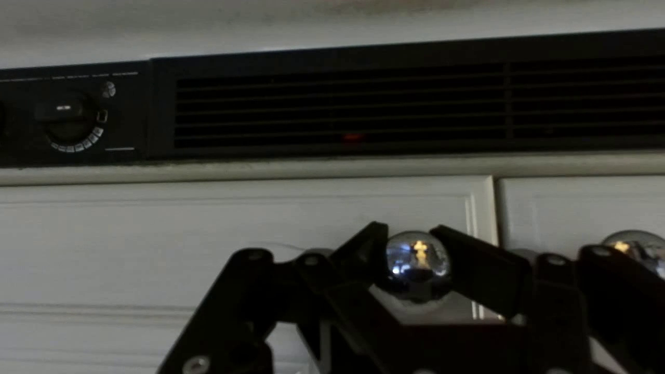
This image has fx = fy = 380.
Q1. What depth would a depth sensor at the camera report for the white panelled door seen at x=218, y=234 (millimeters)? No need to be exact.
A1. 178 mm

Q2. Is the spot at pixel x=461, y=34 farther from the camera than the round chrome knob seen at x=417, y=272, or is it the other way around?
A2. the spot at pixel x=461, y=34

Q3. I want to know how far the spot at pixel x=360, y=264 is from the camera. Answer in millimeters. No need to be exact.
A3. 139 mm

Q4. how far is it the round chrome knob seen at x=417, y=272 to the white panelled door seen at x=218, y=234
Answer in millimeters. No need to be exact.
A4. 93 mm

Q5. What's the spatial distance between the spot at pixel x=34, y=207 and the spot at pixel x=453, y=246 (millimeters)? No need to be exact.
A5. 205 mm

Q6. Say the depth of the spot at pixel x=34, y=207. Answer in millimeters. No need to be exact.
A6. 194 mm

